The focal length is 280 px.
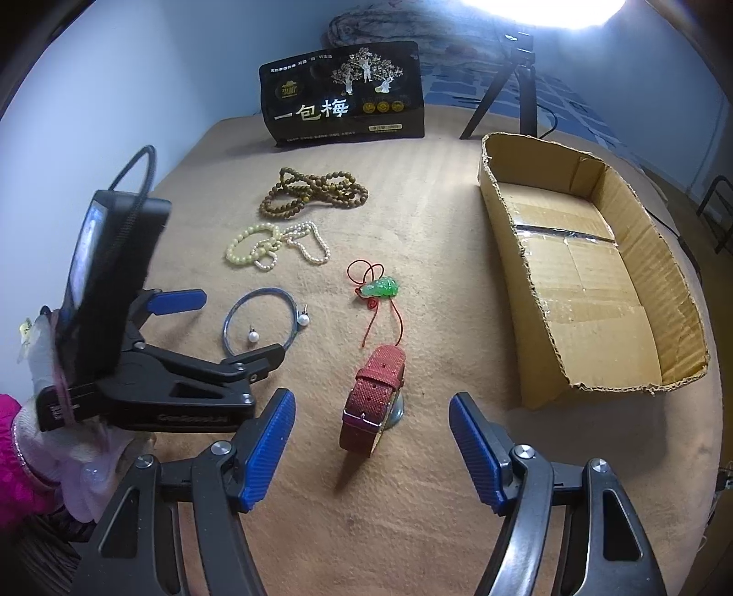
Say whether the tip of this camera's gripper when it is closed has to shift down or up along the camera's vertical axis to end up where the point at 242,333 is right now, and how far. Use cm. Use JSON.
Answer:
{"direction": "up", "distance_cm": 2.4}

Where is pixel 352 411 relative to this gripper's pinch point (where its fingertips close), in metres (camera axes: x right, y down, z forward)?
(-0.009, 0.008, 0.001)

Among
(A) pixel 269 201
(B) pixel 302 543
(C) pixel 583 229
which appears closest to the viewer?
(B) pixel 302 543

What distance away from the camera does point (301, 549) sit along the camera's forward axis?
0.135 m

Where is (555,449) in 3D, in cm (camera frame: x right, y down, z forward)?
(12.6, 8.8, 14.4)

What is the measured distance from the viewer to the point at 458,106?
0.445 m

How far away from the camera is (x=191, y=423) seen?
0.105 meters

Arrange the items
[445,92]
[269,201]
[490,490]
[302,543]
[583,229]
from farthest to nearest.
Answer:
[445,92] > [269,201] > [583,229] > [302,543] > [490,490]

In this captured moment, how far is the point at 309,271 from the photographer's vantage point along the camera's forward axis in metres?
0.238

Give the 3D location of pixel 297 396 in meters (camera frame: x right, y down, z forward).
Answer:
(-0.050, 0.054, 0.187)

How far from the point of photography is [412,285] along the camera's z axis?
219 millimetres

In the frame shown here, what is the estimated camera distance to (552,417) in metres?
0.155

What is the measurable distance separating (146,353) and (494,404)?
0.691 ft

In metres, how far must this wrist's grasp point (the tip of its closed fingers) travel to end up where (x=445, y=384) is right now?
0.071

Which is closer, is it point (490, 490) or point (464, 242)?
point (490, 490)

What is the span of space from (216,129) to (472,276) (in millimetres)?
667

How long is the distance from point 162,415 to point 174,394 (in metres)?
0.012

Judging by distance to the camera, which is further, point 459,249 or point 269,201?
point 269,201

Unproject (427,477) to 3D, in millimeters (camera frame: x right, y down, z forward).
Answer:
(36, 97, 151)

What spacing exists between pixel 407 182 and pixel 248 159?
0.912ft

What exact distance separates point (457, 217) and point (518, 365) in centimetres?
15.4

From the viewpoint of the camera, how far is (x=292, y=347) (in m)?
0.206

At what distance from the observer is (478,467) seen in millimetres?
77

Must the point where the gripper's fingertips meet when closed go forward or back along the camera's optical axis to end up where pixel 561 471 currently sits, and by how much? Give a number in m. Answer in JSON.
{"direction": "back", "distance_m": 0.067}

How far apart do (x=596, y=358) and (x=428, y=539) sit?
0.175 m

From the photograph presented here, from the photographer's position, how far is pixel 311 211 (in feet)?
0.928

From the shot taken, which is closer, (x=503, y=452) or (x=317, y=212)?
(x=503, y=452)
